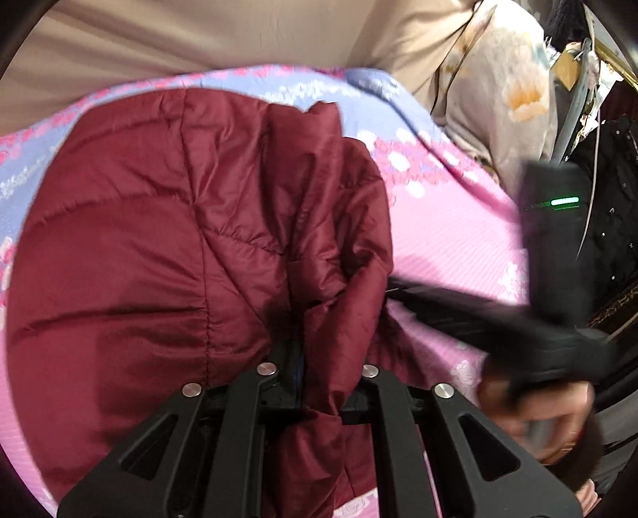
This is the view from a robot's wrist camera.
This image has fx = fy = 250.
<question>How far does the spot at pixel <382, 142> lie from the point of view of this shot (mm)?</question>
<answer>Around 367 millimeters.</answer>
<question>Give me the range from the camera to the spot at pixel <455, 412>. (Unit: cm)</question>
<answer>Roughly 5.1 centimeters from the viewpoint.</answer>
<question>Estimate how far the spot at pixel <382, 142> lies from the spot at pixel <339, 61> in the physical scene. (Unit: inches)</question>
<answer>Around 11.0 inches, point to point.</answer>
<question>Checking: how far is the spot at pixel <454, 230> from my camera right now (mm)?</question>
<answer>312 millimeters.</answer>
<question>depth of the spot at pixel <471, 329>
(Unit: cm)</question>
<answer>8.8 centimeters.</answer>
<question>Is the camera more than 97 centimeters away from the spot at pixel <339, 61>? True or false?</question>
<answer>False</answer>
